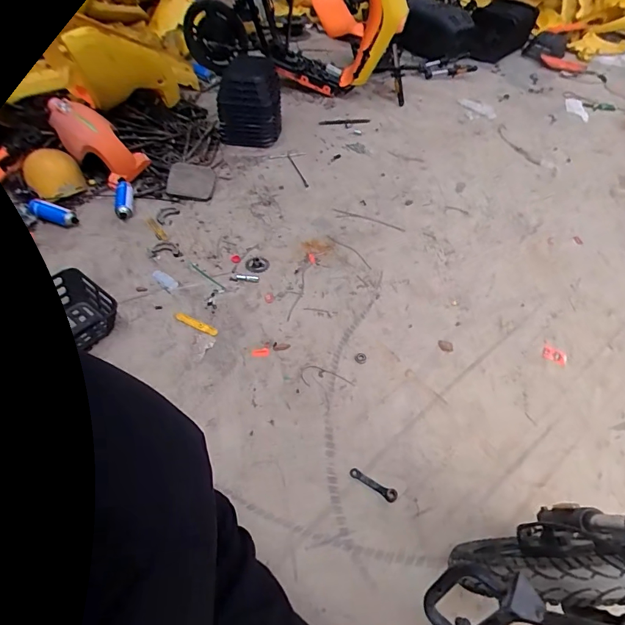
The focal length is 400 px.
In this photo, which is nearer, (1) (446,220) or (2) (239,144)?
(1) (446,220)

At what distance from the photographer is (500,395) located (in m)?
1.196

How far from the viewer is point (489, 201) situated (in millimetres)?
1808

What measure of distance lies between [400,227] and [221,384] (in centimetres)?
97.4

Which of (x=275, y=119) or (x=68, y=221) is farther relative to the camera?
(x=275, y=119)

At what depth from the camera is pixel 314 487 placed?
1.001 meters

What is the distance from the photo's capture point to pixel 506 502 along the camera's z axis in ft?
3.288

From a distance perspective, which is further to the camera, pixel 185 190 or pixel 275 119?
pixel 275 119

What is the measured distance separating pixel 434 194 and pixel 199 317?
119.6 centimetres

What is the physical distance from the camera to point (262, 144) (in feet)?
6.263

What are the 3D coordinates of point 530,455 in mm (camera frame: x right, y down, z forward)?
(581, 380, 1080)

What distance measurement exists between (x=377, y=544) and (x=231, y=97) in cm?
173.6

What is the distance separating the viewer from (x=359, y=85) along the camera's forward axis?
2.279 meters

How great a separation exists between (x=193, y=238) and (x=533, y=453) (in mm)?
1281

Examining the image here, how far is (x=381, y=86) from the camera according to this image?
2.399 meters

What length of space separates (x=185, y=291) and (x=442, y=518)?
0.996m

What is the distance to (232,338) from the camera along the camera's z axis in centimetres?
124.1

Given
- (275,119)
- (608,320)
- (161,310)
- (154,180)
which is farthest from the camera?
(275,119)

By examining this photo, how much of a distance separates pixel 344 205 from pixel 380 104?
38.31 inches

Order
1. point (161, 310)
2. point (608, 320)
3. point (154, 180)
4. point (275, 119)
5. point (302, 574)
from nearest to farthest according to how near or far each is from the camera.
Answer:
point (302, 574) < point (161, 310) < point (608, 320) < point (154, 180) < point (275, 119)

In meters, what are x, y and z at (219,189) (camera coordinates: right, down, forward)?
(-0.389, -0.515, 1.693)

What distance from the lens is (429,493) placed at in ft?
3.318

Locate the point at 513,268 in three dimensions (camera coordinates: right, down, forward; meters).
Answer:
(0.774, -0.171, 1.563)
